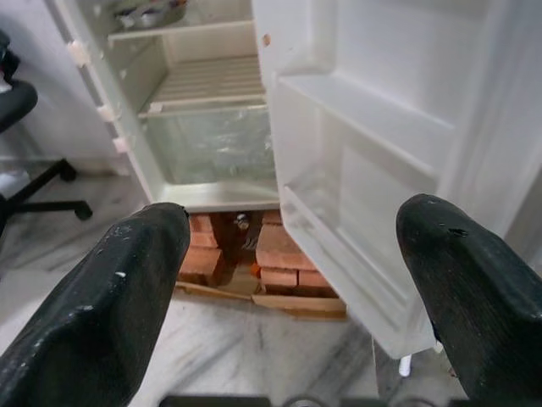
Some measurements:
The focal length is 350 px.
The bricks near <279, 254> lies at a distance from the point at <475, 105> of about 61.9 centimeters.
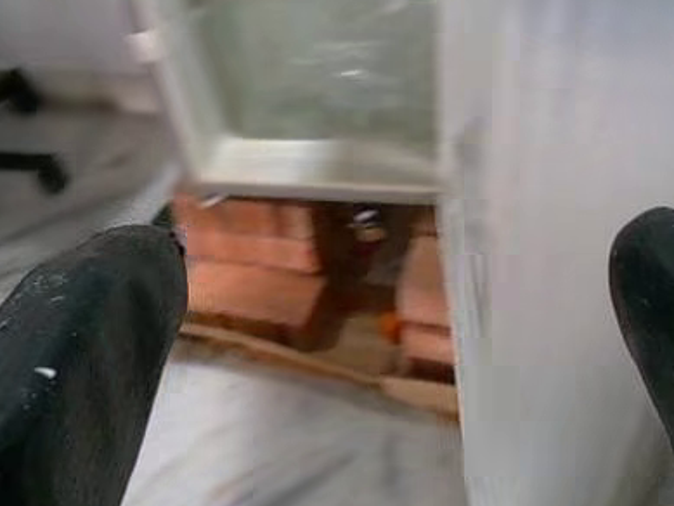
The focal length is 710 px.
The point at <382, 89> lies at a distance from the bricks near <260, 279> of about 32.1 centimeters.
